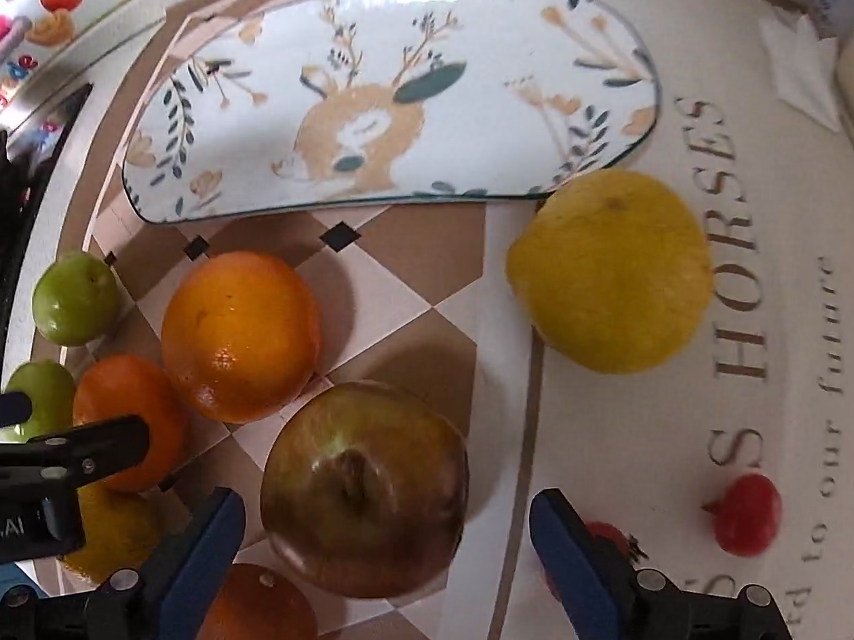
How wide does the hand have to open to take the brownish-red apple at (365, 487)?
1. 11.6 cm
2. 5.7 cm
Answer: 2
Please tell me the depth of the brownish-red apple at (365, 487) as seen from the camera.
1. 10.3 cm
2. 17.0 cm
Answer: 1
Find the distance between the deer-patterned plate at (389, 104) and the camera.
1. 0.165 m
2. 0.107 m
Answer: 1
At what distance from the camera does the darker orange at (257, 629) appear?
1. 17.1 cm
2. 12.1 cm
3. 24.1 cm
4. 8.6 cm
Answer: 2
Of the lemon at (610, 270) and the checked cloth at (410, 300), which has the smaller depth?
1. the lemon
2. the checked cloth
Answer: 1
